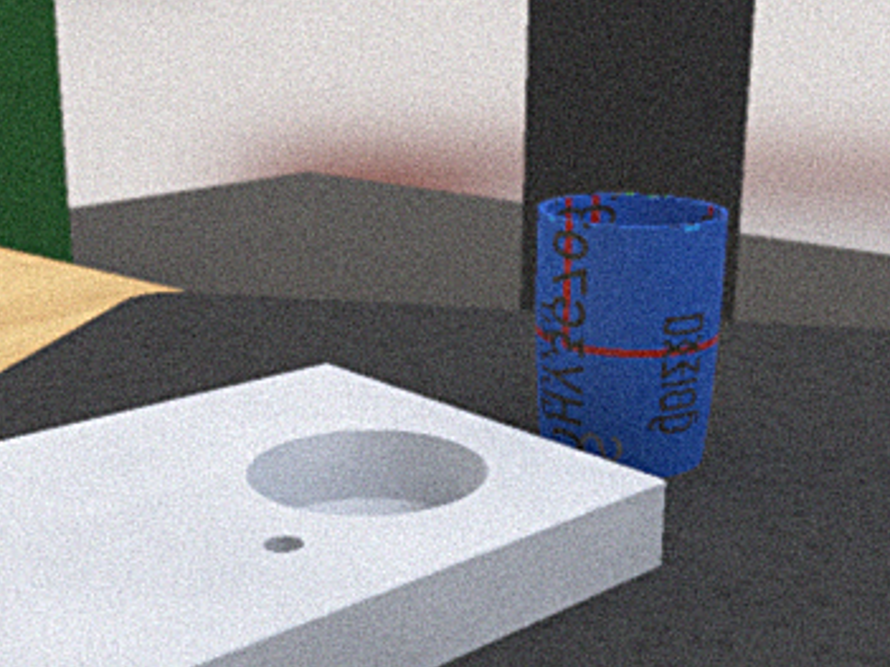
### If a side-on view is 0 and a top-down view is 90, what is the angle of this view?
15°.

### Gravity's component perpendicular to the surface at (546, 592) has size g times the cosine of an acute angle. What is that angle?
90°.

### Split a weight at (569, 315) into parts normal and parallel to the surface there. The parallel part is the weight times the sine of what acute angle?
89°.

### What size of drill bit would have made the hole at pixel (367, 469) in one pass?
5.0 cm.

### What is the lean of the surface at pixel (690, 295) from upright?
1°.

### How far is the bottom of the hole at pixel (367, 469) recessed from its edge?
1.7 cm.

